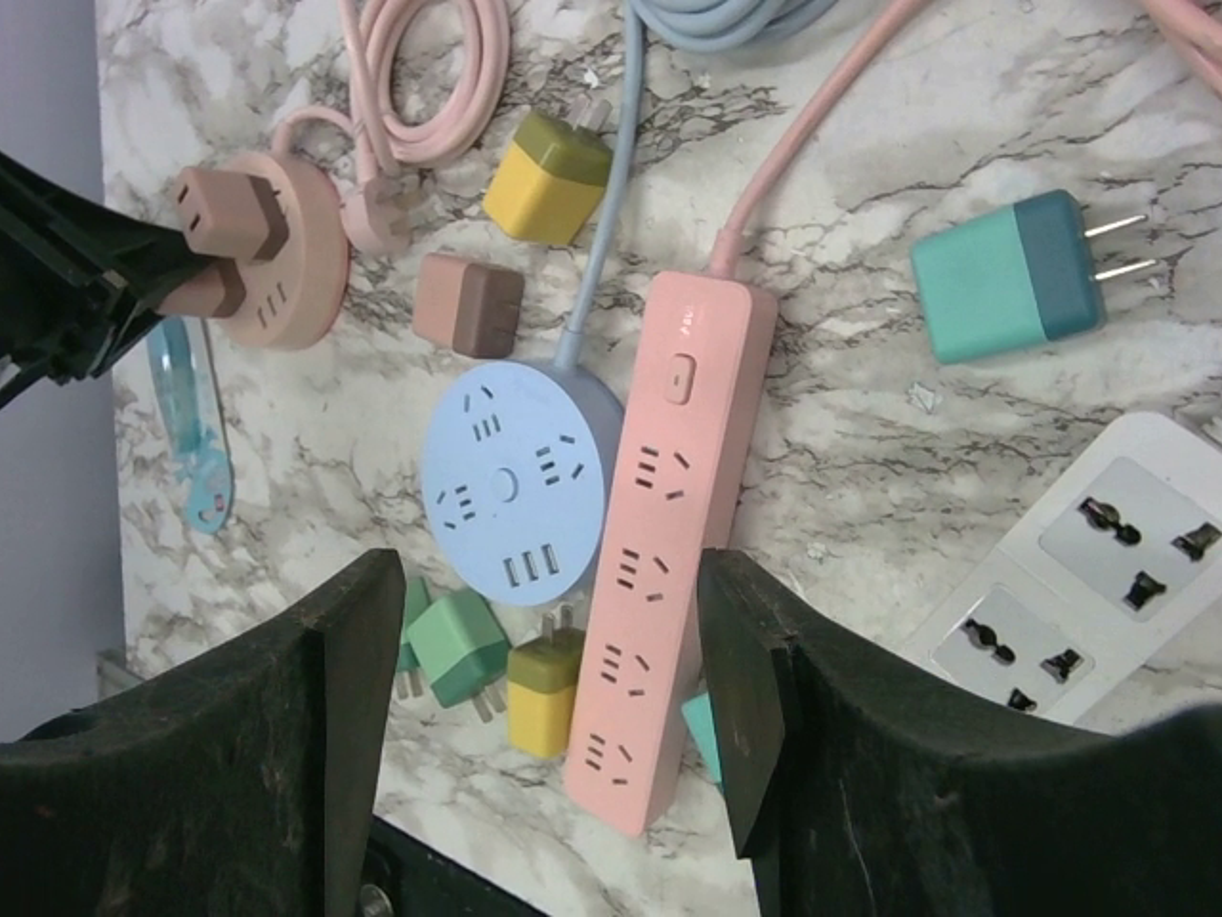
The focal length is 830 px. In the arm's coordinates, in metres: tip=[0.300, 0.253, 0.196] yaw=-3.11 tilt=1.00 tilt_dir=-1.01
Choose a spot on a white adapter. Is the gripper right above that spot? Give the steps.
White adapter: pixel (1154, 524)
Spot straight below the gripper: (884, 487)
Gap right in the picture: about 0.082 m
Gap up in the picture: about -0.004 m
Picture right, in the arm's axes = (cos(yaw), sin(yaw)) = (cos(-3.11), sin(-3.11)) = (-1.000, -0.032)
Picture up, in the arm's axes = (-sin(yaw), cos(yaw)) = (0.032, -1.000)
Move = gap right * picture right + gap up * picture up = 0.082 * (-1.000, -0.032) + (-0.004) * (0.032, -1.000) = (-0.082, 0.001) m
Target = tip + move = (0.300, 0.253) + (-0.082, 0.001) = (0.218, 0.254) m
Distance to move = sqrt((-0.082)^2 + 0.001^2) = 0.082 m
Lined up (within 0.02 m)? 0.082 >= 0.02, so no
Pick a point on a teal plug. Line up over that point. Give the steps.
Teal plug: pixel (1009, 277)
Spot straight below the gripper: (884, 487)
Gap right in the picture: about 0.044 m
Gap up in the picture: about 0.066 m
Picture right, in the arm's axes = (cos(yaw), sin(yaw)) = (cos(-3.11), sin(-3.11)) = (-1.000, -0.032)
Picture up, in the arm's axes = (-sin(yaw), cos(yaw)) = (0.032, -1.000)
Move = gap right * picture right + gap up * picture up = 0.044 * (-1.000, -0.032) + 0.066 * (0.032, -1.000) = (-0.042, -0.067) m
Target = tip + move = (0.300, 0.253) + (-0.042, -0.067) = (0.258, 0.186) m
Distance to move = sqrt((-0.042)^2 + (-0.067)^2) = 0.079 m
Lined up before the move (within 0.02 m)? 0.079 >= 0.02, so no
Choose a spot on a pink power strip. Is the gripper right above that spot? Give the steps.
Pink power strip: pixel (711, 316)
Spot straight below the gripper: (884, 487)
Gap right in the picture: about -0.053 m
Gap up in the picture: about 0.061 m
Picture right, in the arm's axes = (cos(yaw), sin(yaw)) = (cos(-3.11), sin(-3.11)) = (-1.000, -0.032)
Picture up, in the arm's axes = (-sin(yaw), cos(yaw)) = (0.032, -1.000)
Move = gap right * picture right + gap up * picture up = -0.053 * (-1.000, -0.032) + 0.061 * (0.032, -1.000) = (0.055, -0.059) m
Target = tip + move = (0.300, 0.253) + (0.055, -0.059) = (0.355, 0.194) m
Distance to move = sqrt(0.055^2 + (-0.059)^2) = 0.081 m
Lined up (within 0.02 m)? 0.081 >= 0.02, so no
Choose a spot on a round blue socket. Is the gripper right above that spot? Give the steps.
Round blue socket: pixel (526, 428)
Spot straight below the gripper: (884, 487)
Gap right in the picture: about -0.141 m
Gap up in the picture: about 0.019 m
Picture right, in the arm's axes = (cos(yaw), sin(yaw)) = (cos(-3.11), sin(-3.11)) = (-1.000, -0.032)
Picture up, in the arm's axes = (-sin(yaw), cos(yaw)) = (0.032, -1.000)
Move = gap right * picture right + gap up * picture up = -0.141 * (-1.000, -0.032) + 0.019 * (0.032, -1.000) = (0.142, -0.014) m
Target = tip + move = (0.300, 0.253) + (0.142, -0.014) = (0.442, 0.239) m
Distance to move = sqrt(0.142^2 + (-0.014)^2) = 0.143 m
Lined up (within 0.02 m)? 0.143 >= 0.02, so no
